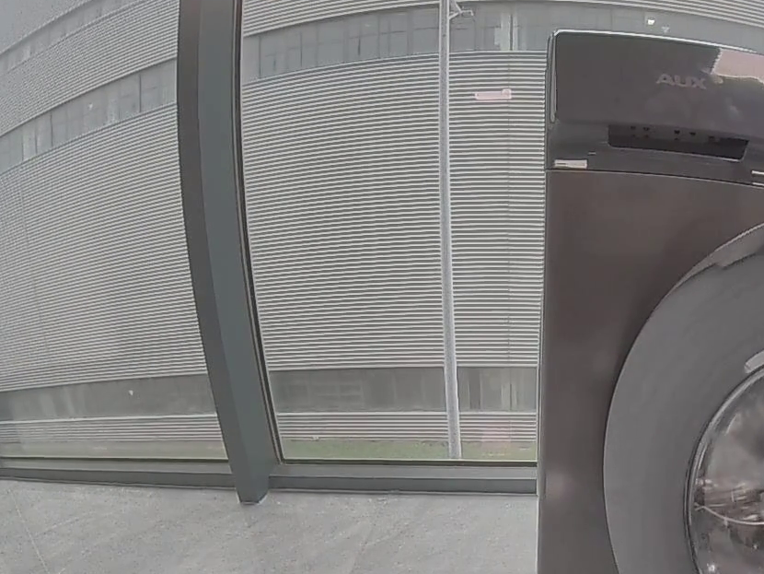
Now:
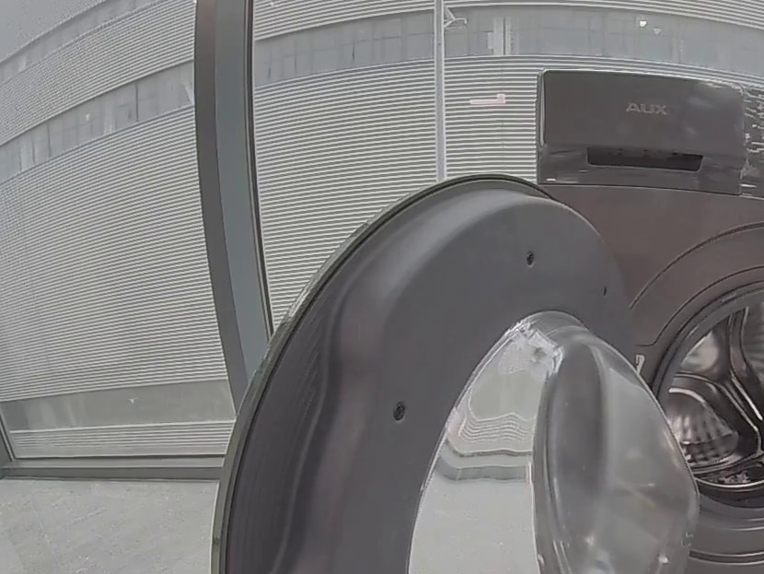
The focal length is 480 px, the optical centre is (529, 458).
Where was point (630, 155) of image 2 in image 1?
[661, 136]
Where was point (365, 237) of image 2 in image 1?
moved
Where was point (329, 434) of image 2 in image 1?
moved
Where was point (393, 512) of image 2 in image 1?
moved
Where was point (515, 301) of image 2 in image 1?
moved
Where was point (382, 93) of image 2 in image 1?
[378, 77]
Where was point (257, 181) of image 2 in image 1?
[243, 170]
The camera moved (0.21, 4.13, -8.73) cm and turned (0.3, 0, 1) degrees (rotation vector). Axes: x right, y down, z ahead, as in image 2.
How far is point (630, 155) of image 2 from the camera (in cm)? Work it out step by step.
In image 1: (661, 136)
Lens distortion: too large to triangulate
Estimated depth ~ 43.3 cm
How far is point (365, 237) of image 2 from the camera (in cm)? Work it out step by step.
In image 1: it moved, so can't triangulate
Estimated depth ~ 19.2 cm
